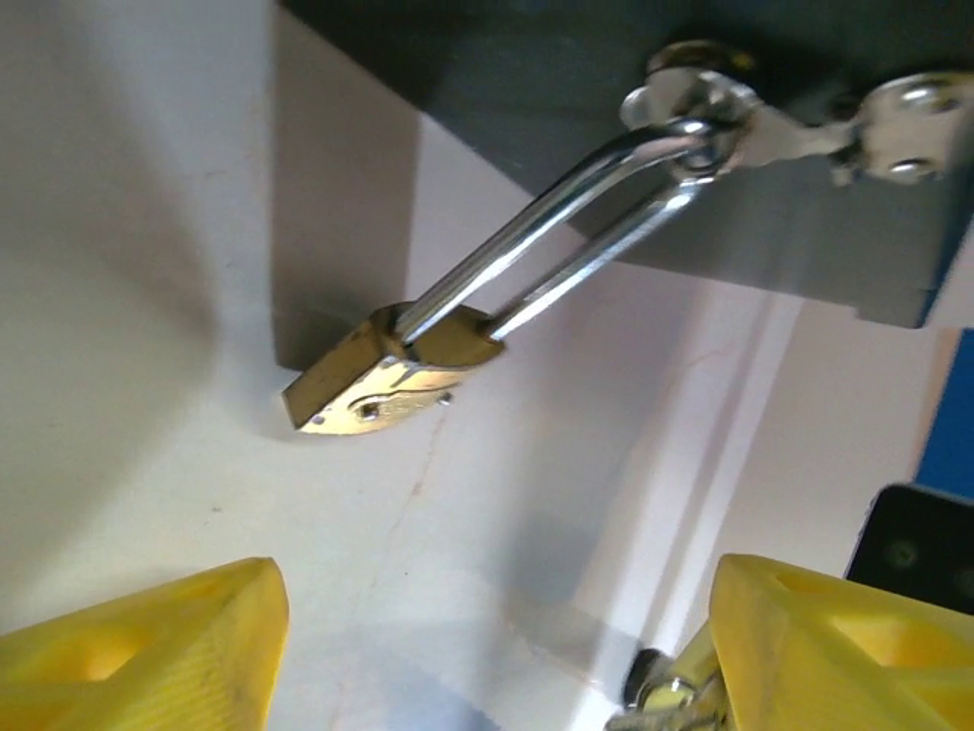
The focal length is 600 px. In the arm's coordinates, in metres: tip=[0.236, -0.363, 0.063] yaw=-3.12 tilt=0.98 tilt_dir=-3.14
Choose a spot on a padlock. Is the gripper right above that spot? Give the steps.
Padlock: at (404, 361)
Going straight down, the gripper lands at: (318, 490)
Error right in the picture: about 0.001 m
Error up in the picture: about 0.034 m
Picture right, in the arm's axes = (cos(yaw), sin(yaw)) = (cos(-3.12), sin(-3.12)) = (-1.000, -0.022)
Picture up, in the arm's axes = (-sin(yaw), cos(yaw)) = (0.022, -1.000)
Move = error right * picture right + error up * picture up = 0.001 * (-1.000, -0.022) + 0.034 * (0.022, -1.000) = (0.000, -0.034) m
Target = tip + move = (0.236, -0.363) + (0.000, -0.034) = (0.236, -0.397) m
Length of the move = sqrt(0.000^2 + (-0.034)^2) = 0.034 m
Lined up (within 0.02 m)? 0.034 >= 0.02, so no
